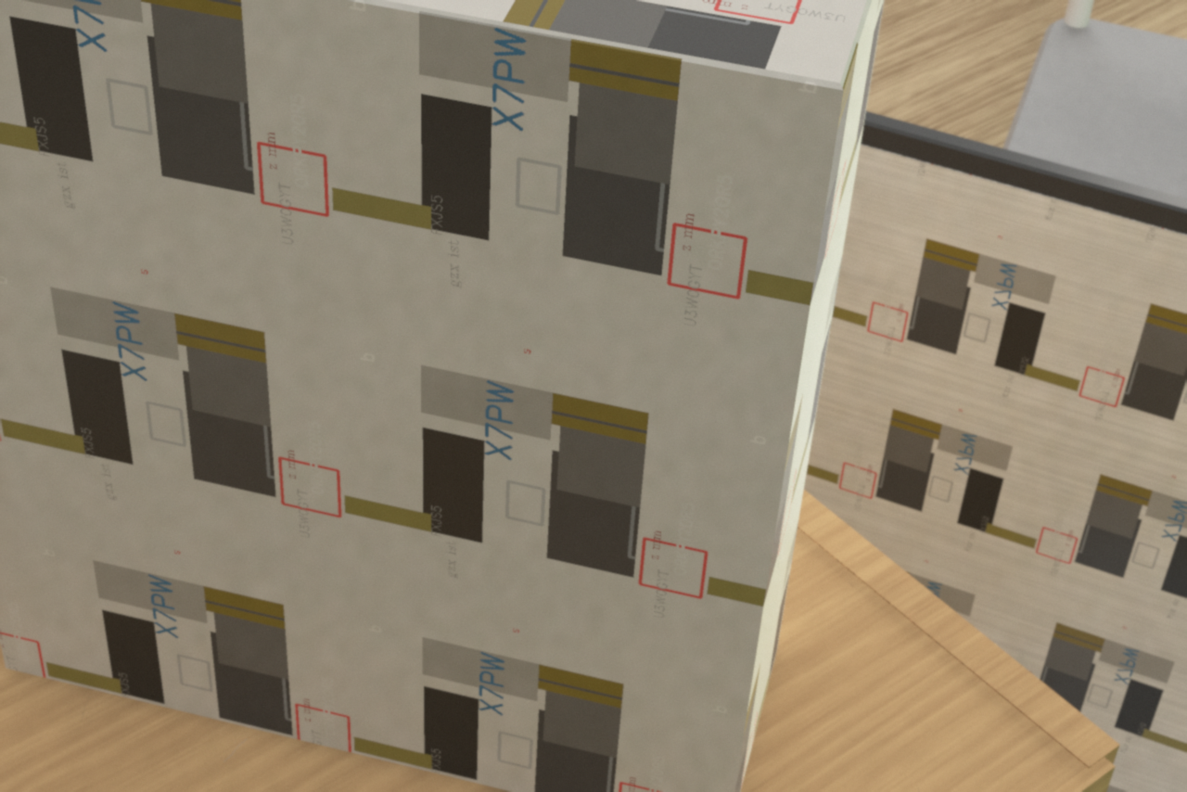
Input: Which is farther away in this picture, the point at (495, 214) or the point at (376, 570)?
Output: the point at (376, 570)
Input: Estimate how far from the lens the point at (705, 273) is. Use m.
Output: 0.362 m
Input: depth of the point at (247, 530)
Use m.
Output: 0.438 m
Input: What distance separates the point at (557, 147) from the camera (m)?
Output: 0.353 m
Input: depth from camera for the point at (799, 299)
Use m.
Output: 0.360 m
Input: How far away from the viewer does the point at (92, 467) sit (m)?
Output: 0.438 m
Input: What is the direct line distance between the point at (495, 214) and the point at (799, 299) (m)?
Output: 0.057 m
